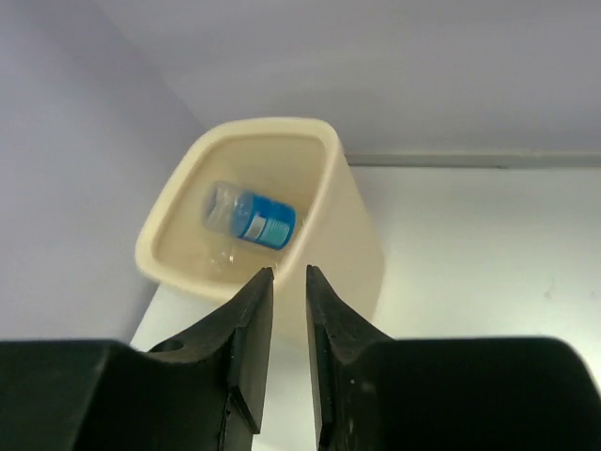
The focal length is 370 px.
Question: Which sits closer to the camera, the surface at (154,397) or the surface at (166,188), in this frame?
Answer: surface at (154,397)

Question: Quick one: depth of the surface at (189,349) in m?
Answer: 0.072

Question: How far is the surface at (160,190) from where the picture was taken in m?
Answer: 0.745

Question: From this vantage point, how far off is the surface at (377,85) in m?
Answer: 0.545

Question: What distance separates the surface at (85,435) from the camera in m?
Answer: 0.029

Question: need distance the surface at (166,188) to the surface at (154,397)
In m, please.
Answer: 0.407

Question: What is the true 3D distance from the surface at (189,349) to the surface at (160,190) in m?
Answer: 0.730

